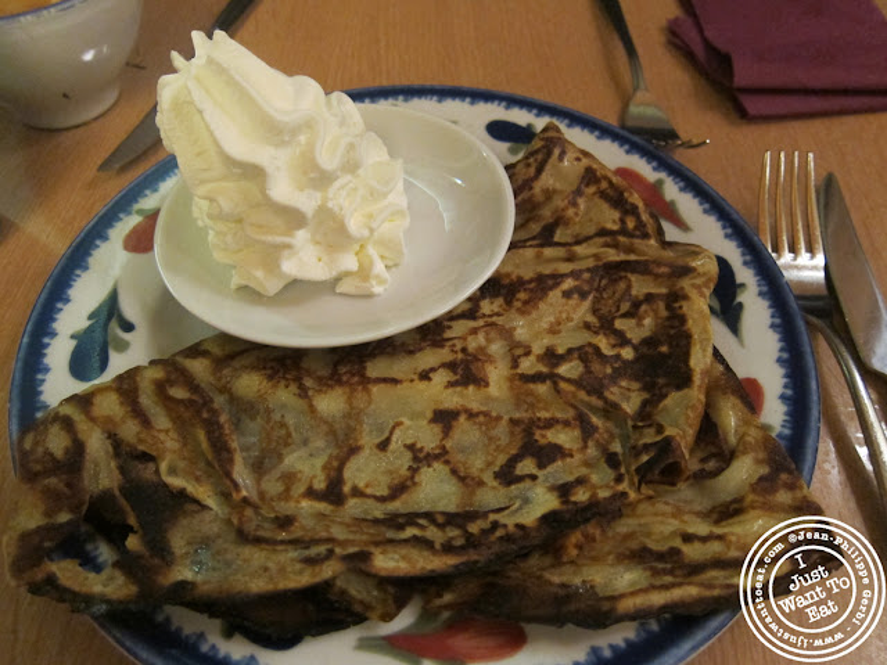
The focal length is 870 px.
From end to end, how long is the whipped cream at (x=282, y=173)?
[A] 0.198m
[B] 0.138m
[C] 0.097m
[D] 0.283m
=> [C] 0.097m
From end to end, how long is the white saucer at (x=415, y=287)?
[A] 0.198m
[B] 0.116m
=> [B] 0.116m
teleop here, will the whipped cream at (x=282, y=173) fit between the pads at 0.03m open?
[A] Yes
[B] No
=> [B] No
